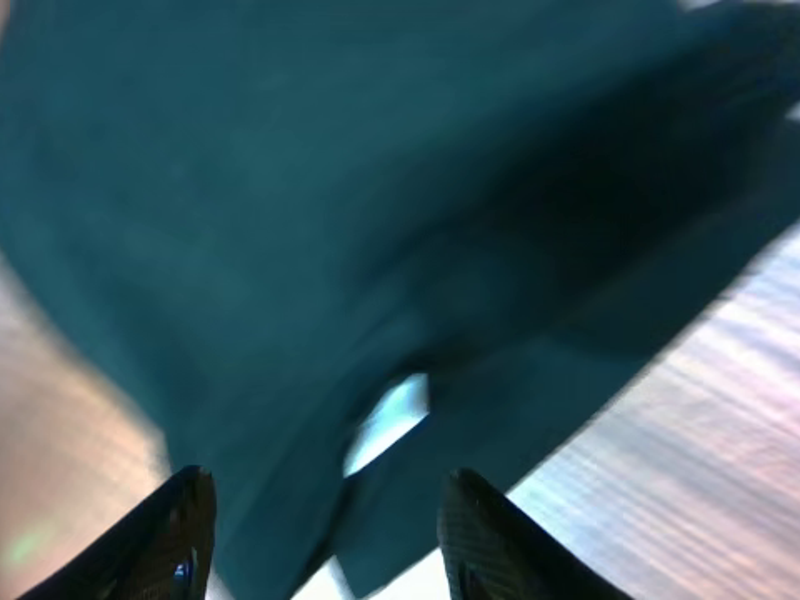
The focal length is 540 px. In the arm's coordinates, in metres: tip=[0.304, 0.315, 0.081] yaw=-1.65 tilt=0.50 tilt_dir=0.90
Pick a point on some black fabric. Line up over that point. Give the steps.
Black fabric: pixel (314, 197)
Going straight down, the gripper lands at: (438, 367)
Error right in the picture ~ -0.045 m
Error up in the picture ~ 0.054 m
Picture right, in the arm's axes = (cos(yaw), sin(yaw)) = (cos(-1.65), sin(-1.65)) = (-0.079, -0.997)
Picture up, in the arm's axes = (-sin(yaw), cos(yaw)) = (0.997, -0.079)
Move = error right * picture right + error up * picture up = -0.045 * (-0.079, -0.997) + 0.054 * (0.997, -0.079) = (0.057, 0.041) m
Target = tip + move = (0.304, 0.315) + (0.057, 0.041) = (0.361, 0.356) m
Length of the move = sqrt(0.057**2 + 0.041**2) = 0.070 m
Lined up before the move (within 0.02 m)? 0.070 >= 0.02, so no
